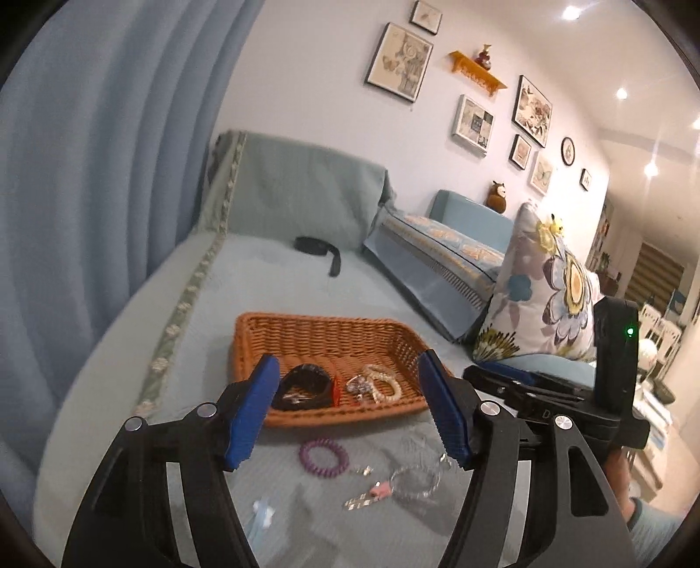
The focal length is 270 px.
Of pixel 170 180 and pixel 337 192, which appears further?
pixel 337 192

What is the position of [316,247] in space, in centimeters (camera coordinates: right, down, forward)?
(-13.3, -16.5, 106.0)

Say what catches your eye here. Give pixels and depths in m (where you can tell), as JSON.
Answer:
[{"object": "black strap", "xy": [317, 247], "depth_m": 1.070}, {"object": "black bangle", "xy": [306, 384]}, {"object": "brown wicker basket", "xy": [324, 332], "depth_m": 0.421}, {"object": "purple coil band", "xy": [320, 457]}, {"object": "pink charm", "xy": [379, 490], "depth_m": 0.224}, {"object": "pearl bracelet", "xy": [385, 384]}]

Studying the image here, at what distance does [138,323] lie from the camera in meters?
0.367

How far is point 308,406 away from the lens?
0.905ft

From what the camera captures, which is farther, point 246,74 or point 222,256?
point 246,74

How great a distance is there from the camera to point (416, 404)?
11.63 inches

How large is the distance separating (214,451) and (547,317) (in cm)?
67.3

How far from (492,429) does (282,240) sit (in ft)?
3.674

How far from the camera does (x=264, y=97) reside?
999 mm

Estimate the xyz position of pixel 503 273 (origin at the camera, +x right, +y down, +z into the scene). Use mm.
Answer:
(356, -36, 549)

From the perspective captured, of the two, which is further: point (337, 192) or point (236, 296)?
point (337, 192)

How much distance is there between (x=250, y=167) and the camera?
1.008 meters

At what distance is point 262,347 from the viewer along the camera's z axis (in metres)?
0.383

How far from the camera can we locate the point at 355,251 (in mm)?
1231

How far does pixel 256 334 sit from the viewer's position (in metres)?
0.375

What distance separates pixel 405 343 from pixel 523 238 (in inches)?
14.00

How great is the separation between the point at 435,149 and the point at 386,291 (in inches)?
41.08
